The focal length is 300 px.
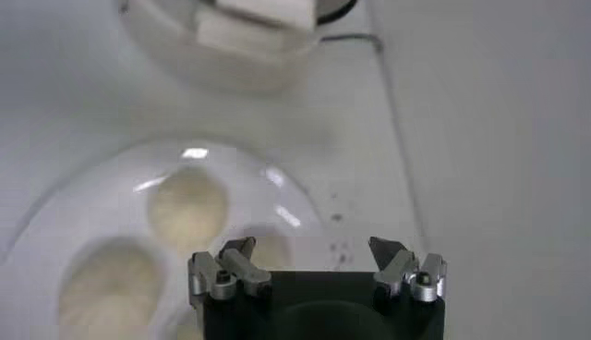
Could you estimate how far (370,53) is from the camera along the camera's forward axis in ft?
1.59

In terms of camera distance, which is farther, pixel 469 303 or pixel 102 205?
pixel 469 303

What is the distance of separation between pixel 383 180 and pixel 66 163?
380 mm

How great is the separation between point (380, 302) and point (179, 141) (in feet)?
0.89

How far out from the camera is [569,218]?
0.33 meters

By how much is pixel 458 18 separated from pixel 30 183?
0.59 metres

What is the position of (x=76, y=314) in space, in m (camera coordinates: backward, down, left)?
(-0.269, 0.128, 0.200)

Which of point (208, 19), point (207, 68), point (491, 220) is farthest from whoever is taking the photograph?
point (491, 220)

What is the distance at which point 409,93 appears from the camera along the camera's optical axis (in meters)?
0.49

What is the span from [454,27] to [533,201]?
0.29 metres

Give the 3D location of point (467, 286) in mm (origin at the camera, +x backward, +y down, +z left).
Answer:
(-434, 167, -244)

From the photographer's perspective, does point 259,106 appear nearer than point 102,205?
No

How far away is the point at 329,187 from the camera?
15.62 inches

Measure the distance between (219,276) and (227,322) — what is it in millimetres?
24

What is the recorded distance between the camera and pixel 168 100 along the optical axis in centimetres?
35.3

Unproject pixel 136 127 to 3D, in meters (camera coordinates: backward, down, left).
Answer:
(-0.333, -0.048, 0.180)

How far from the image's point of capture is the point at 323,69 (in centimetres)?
44.4

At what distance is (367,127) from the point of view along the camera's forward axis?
44.5 cm

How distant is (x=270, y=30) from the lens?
0.33 m

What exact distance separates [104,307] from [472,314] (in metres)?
0.46

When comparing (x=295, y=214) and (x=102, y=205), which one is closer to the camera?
(x=102, y=205)

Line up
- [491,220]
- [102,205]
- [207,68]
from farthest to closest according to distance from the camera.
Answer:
1. [491,220]
2. [207,68]
3. [102,205]

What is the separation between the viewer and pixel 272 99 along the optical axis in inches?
15.83
